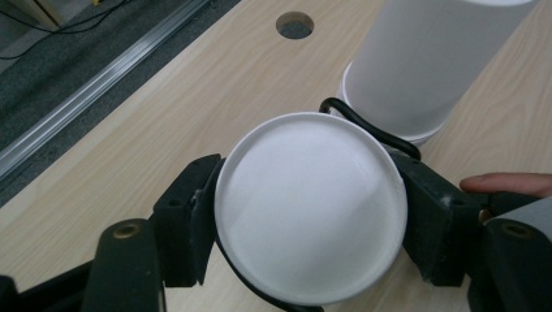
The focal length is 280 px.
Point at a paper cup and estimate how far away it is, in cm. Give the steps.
Location: (311, 195)
Opposite edges: (215, 209), (405, 209)
Apparent size = 405 - 215 = 190 px
True size ~ 5.4 cm
Distance = focal length * true size / apparent size = 280 * 5.4 / 190 = 8.0 cm
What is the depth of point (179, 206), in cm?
7.1
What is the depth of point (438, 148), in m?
0.294
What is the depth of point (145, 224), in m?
0.067
